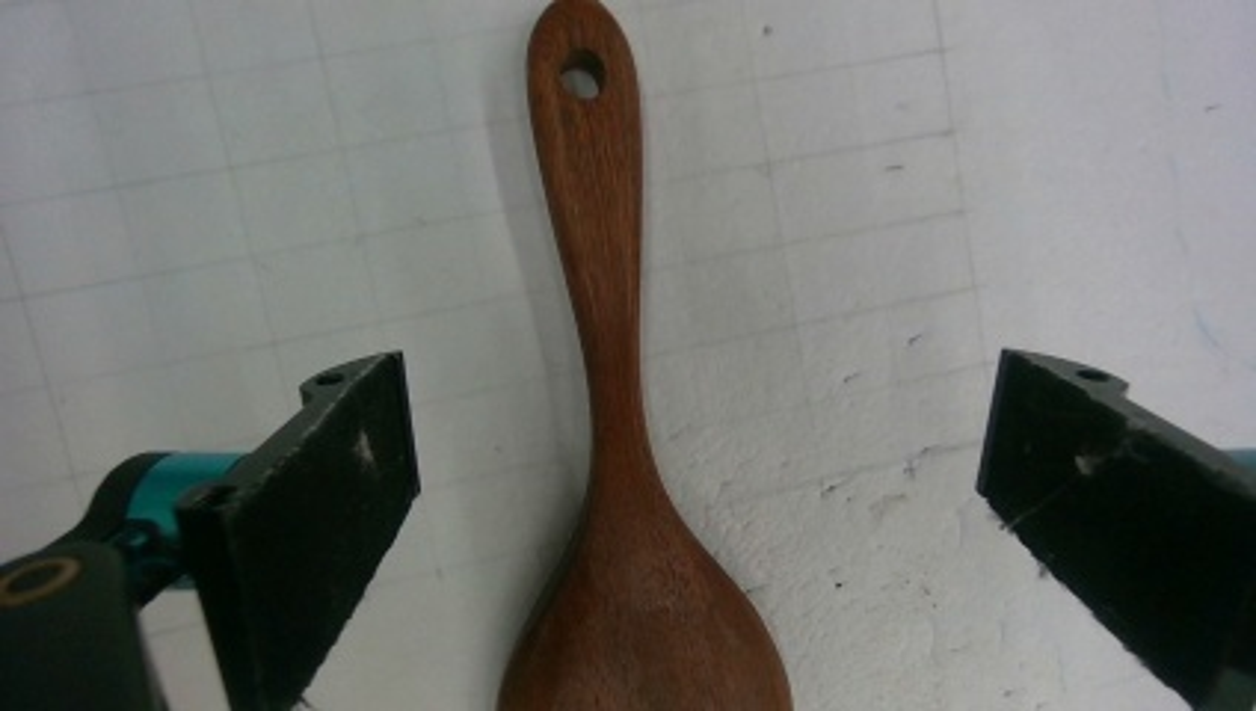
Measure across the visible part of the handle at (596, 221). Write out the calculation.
True size ≈ 1.9 cm
Edge pixels: (554, 226), (642, 217)
Size in pixels = √((642 − 554)² + (226 − 217)²) = 88 px
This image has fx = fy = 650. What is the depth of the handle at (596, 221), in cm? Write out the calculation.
Depth = focal length × true size ÷ size in pixels = 650 × 1.9 ÷ 88 = 14.0 cm
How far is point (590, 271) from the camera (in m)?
0.141
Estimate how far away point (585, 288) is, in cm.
14.1
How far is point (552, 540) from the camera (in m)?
0.155
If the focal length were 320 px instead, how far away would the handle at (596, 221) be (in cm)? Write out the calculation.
Depth = focal length × true size ÷ size in pixels = 320 × 1.9 ÷ 88 = 6.9 cm
